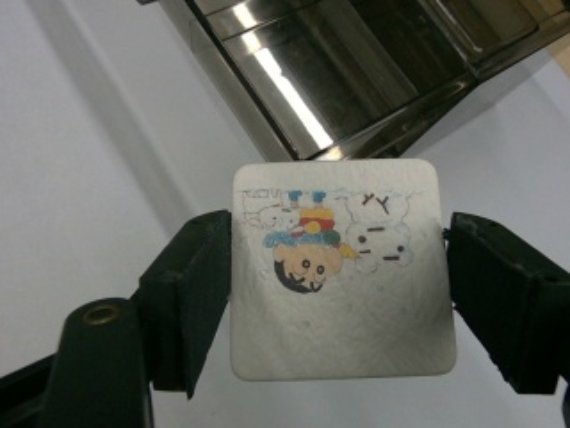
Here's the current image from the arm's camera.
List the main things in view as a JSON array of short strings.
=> ["pale square with a cartoon drawing", "black gripper jaws", "smoky translucent container", "whitish surface"]
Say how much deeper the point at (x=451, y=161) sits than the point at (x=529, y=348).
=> 18.9 centimetres
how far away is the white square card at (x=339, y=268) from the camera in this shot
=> 9.1 centimetres
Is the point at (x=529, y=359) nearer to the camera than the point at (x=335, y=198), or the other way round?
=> the point at (x=529, y=359)
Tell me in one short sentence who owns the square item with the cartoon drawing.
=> The photo can't tell me who owns it.
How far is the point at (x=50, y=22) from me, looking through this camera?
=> 23.1 centimetres
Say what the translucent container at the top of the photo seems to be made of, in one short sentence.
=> It seems to be made of smoky, see-through plastic.
